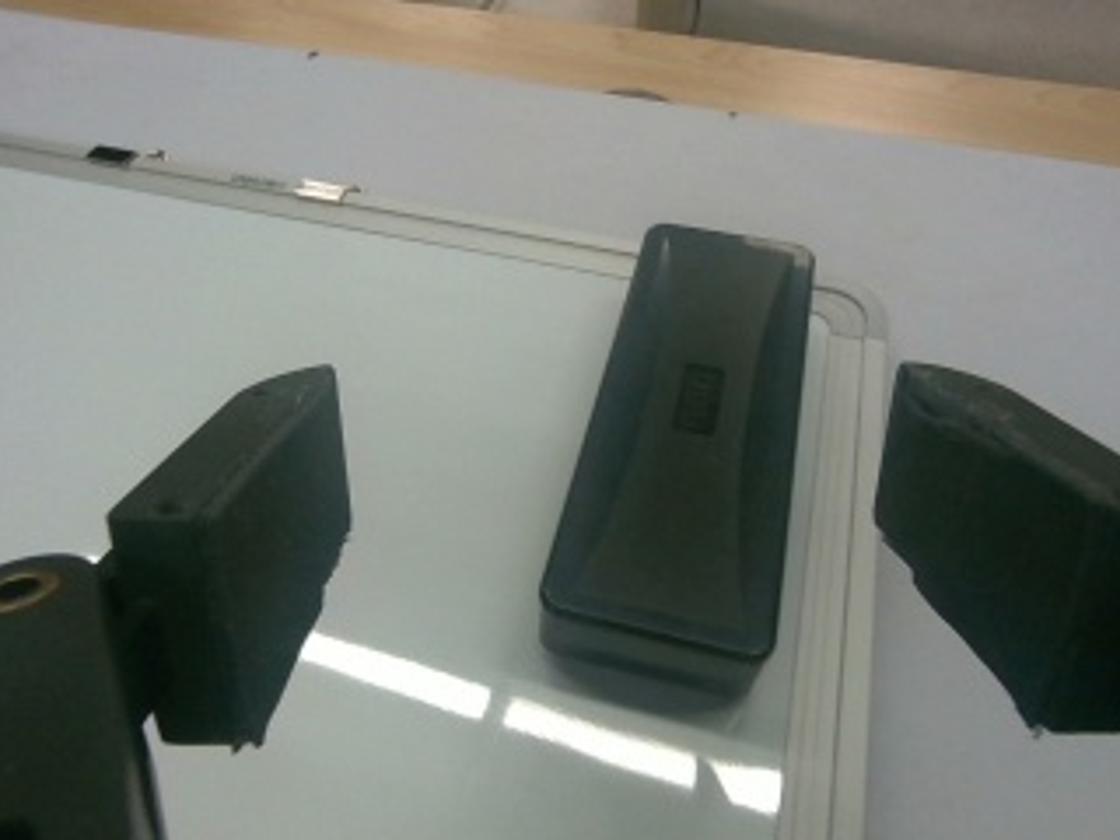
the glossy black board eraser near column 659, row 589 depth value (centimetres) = 16.4
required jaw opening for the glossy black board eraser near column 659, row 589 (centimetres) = 5.0
